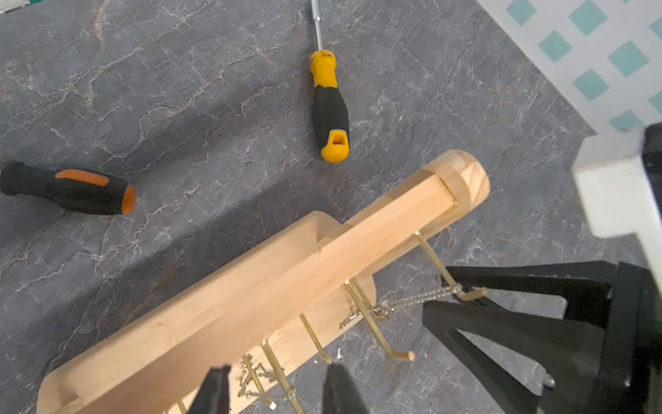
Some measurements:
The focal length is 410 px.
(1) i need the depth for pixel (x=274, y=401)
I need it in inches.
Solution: 12.4 inches.
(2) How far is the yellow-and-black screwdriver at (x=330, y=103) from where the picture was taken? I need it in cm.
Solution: 38.0 centimeters.
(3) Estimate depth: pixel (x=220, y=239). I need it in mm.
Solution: 338 millimeters.
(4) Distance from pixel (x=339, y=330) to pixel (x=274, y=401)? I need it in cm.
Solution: 6.8 centimeters.
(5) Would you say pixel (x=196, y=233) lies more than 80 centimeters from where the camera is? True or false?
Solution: False.
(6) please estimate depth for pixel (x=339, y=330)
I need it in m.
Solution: 0.339 meters.
